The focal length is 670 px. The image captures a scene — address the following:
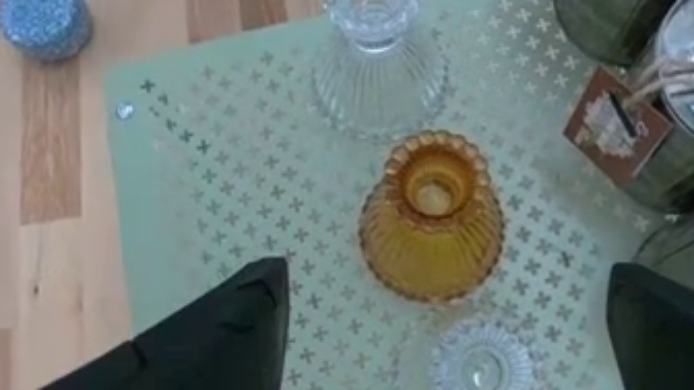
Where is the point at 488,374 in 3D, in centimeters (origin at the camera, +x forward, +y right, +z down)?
(21.8, 4.7, 5.9)

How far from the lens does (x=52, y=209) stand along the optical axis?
509mm

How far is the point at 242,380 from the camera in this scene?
0.273 feet

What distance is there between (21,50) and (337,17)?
0.35 meters

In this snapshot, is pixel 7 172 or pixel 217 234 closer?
pixel 217 234

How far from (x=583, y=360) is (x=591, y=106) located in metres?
0.12

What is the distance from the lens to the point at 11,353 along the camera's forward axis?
483 millimetres

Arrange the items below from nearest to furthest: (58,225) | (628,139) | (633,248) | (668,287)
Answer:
(668,287) < (628,139) < (633,248) < (58,225)

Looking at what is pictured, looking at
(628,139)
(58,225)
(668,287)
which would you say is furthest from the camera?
(58,225)

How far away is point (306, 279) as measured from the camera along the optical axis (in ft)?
1.06

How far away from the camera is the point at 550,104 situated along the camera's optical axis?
332 mm

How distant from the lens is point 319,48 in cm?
35.3

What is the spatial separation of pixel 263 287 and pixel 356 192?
0.24 m

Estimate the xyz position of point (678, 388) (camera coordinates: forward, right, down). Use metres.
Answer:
(0.082, 0.042, 0.025)

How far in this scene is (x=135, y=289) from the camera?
1.078 feet

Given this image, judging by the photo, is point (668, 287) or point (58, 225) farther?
point (58, 225)

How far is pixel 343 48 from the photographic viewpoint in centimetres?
34.5

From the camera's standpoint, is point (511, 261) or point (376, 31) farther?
point (511, 261)

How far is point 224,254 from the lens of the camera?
0.33 m

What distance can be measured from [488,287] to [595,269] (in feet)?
0.17

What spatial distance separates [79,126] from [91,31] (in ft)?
0.26

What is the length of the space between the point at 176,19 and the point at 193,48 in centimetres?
19.8

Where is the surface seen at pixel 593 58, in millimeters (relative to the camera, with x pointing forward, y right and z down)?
(334, 127, -70)
